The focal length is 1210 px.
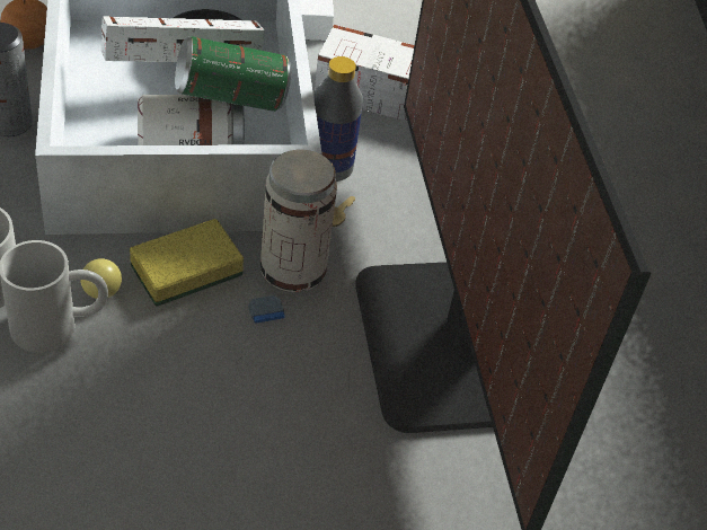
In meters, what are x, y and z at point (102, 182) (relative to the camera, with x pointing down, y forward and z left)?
(-0.089, 1.291, 0.269)

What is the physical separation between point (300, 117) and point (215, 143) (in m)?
0.110

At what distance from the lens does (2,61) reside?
1.351m

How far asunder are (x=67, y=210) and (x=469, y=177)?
0.453 meters

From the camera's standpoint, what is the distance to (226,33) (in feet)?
4.804

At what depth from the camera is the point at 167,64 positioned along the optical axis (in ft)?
5.092

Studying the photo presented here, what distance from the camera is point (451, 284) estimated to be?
1338 mm

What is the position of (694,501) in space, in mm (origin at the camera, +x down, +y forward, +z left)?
(232, 1193, -335)

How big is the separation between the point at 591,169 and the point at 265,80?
1.959 feet

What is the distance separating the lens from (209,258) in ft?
4.272

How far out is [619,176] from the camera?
1501mm

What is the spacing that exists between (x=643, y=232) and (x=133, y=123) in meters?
0.628

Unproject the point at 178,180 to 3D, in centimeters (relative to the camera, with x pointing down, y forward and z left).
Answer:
(-9.1, 130.3, 18.9)

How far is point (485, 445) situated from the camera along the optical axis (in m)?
1.211

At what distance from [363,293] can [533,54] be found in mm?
429

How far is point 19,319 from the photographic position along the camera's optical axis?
1196 millimetres

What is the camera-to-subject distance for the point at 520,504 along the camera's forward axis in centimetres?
105.2
